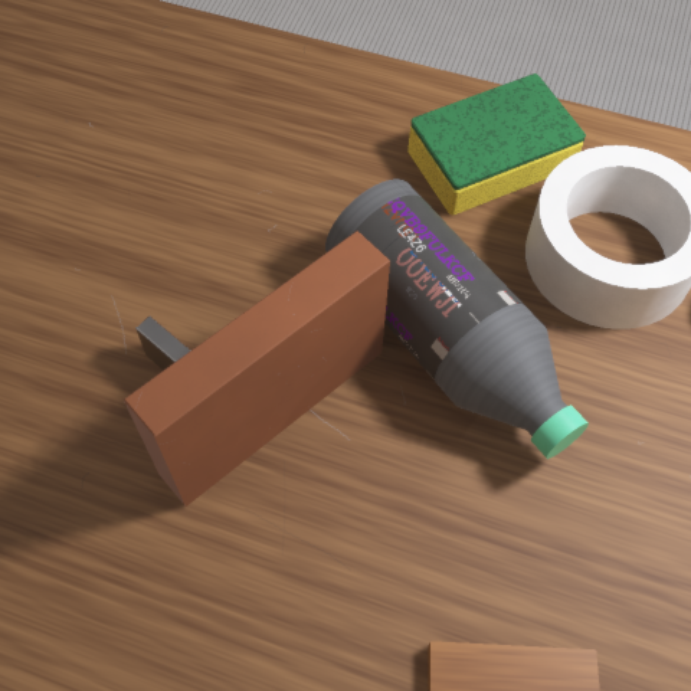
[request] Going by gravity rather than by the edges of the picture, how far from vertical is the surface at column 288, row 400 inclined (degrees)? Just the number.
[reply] 0
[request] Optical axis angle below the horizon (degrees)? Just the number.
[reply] 61
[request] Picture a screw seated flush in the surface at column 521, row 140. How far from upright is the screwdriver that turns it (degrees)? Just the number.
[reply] 0
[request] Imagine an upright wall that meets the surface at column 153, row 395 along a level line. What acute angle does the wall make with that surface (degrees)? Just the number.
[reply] 90
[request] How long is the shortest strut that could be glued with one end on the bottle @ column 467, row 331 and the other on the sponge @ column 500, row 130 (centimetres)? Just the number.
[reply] 3
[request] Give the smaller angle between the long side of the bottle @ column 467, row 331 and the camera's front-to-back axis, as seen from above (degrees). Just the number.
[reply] 37
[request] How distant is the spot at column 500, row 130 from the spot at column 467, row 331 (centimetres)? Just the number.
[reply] 18
